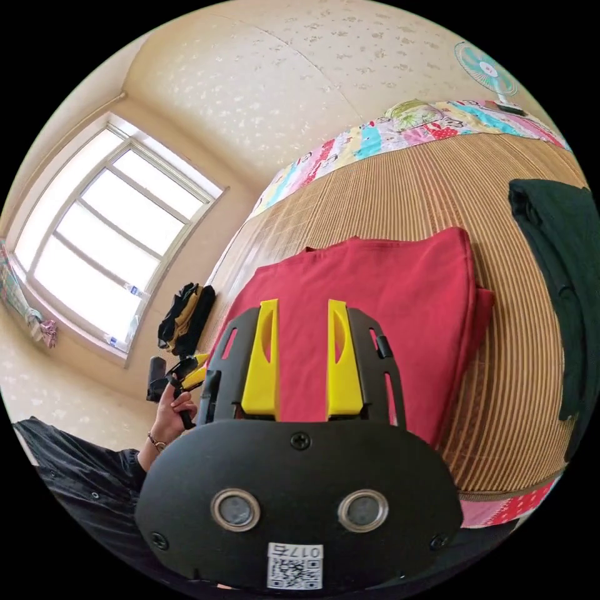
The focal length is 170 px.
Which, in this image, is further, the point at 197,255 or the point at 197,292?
the point at 197,255

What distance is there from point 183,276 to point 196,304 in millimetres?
1071

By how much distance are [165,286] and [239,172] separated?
5.665 feet

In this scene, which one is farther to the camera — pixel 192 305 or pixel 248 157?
pixel 248 157

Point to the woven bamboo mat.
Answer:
(500, 387)

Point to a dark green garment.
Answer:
(563, 282)

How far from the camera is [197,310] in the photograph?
911 millimetres

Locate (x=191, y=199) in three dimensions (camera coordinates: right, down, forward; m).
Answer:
(-1.445, -1.433, 1.820)

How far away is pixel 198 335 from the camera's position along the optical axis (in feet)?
2.944

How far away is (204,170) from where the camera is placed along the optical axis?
1.621 m

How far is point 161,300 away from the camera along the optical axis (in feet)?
5.028

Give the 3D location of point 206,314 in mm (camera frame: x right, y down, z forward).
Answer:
(-546, 50, 945)

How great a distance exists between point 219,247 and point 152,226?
3.037 feet

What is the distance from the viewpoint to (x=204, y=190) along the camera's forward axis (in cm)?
182.0

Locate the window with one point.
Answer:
[105, 232]

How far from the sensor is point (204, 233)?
1.779 m

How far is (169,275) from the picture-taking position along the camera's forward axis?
5.169 ft

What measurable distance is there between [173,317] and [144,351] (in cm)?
119.1

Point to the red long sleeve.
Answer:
(380, 293)

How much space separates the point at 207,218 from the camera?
1767 millimetres
